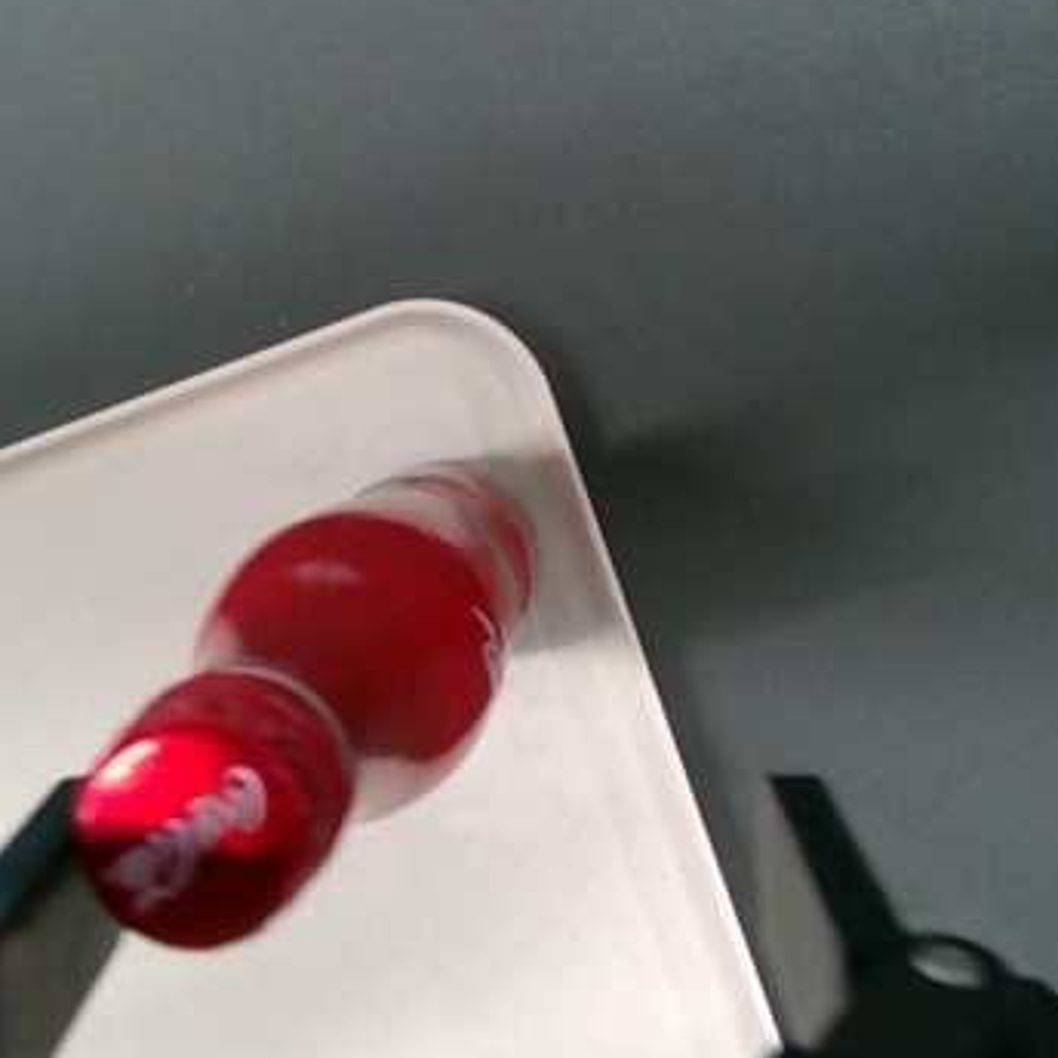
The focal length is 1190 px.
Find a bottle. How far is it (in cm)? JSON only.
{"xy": [355, 644], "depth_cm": 16.7}
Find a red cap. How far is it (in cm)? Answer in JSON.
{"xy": [213, 807], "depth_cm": 12.5}
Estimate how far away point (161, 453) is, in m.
0.32
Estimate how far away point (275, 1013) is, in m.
0.32
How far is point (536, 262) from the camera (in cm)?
30.6
